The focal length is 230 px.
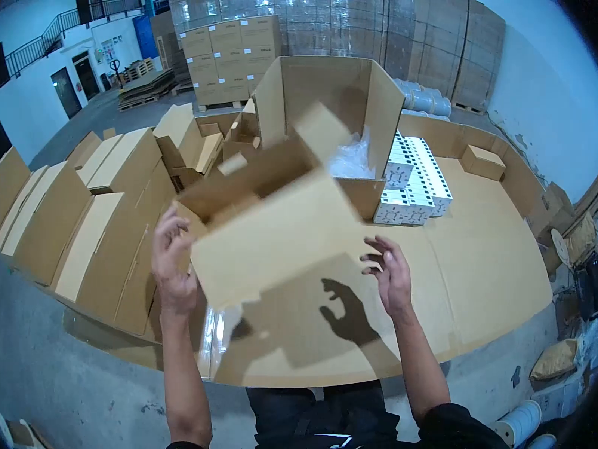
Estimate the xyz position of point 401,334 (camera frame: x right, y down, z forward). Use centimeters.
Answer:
(19.8, 20.7, 36.7)

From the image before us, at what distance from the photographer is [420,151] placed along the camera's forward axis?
2.327ft

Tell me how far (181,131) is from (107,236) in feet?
1.371

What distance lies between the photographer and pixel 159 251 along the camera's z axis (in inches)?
10.34

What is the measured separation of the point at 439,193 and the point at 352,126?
1.173 feet

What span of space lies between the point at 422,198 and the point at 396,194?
0.277 feet

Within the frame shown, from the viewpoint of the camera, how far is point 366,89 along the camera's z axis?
0.615 meters

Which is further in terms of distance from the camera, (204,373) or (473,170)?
(473,170)

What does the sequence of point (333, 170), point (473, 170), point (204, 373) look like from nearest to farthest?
point (204, 373) → point (333, 170) → point (473, 170)

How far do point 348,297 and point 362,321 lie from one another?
0.068 m

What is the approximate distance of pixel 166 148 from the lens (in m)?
0.517

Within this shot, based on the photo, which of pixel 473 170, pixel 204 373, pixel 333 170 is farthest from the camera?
pixel 473 170

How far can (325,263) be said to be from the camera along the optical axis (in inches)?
22.05

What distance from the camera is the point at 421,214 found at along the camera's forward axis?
60.0 centimetres

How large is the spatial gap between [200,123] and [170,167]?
9.46 inches

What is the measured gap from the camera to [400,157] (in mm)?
553

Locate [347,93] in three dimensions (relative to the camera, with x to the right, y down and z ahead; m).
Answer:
(0.158, -0.407, 0.622)

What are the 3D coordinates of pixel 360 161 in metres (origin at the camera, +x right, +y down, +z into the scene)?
(0.192, -0.192, 0.673)

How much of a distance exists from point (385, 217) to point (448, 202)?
224 millimetres

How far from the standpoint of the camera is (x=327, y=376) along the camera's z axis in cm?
38.7

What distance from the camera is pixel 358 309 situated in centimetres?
49.3
